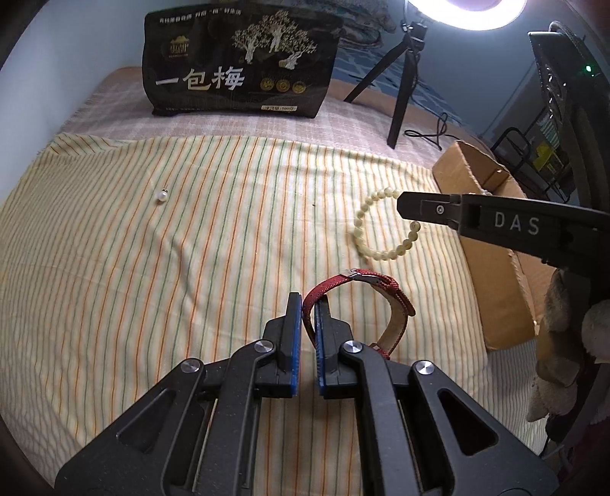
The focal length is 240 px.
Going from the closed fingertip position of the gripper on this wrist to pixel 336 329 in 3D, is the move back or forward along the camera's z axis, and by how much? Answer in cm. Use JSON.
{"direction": "back", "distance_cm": 3.8}

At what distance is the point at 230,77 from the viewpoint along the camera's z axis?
0.713ft

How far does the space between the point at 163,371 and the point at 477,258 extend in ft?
0.95

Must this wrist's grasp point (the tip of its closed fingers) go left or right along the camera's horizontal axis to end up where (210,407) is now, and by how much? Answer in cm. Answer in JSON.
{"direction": "left", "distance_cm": 3.2}

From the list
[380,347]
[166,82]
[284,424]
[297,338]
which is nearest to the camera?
[297,338]

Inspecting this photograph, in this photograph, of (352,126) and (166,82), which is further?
(352,126)

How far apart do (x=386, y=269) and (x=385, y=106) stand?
1.179 ft

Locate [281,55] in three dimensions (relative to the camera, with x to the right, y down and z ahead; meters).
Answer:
(-0.028, -0.215, 0.209)

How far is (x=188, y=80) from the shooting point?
20.4 centimetres

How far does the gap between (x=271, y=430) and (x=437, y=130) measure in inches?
21.42

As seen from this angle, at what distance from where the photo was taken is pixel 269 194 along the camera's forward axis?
0.20 m

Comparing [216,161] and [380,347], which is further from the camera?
[216,161]

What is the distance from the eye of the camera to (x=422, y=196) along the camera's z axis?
0.430ft

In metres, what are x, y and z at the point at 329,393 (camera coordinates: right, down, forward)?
(0.008, 0.051, 0.066)

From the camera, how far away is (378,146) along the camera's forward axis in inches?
11.30

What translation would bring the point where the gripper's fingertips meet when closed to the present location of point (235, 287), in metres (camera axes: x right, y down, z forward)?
(-0.047, -0.004, 0.023)

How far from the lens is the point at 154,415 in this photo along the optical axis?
43mm

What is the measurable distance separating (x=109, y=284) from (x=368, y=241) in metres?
0.21

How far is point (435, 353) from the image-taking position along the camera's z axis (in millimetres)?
158

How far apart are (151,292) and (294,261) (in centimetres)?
10.8

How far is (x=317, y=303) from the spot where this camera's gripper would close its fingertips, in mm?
20

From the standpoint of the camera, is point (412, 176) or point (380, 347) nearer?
point (380, 347)

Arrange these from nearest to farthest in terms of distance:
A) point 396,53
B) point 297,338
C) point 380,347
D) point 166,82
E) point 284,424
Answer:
point 297,338, point 284,424, point 380,347, point 166,82, point 396,53

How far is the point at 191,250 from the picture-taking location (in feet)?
0.52

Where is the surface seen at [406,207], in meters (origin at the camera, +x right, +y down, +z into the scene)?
(0.066, -0.022, 0.145)

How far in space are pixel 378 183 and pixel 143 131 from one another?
11.09 inches

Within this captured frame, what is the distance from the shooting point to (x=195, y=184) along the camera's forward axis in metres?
0.18
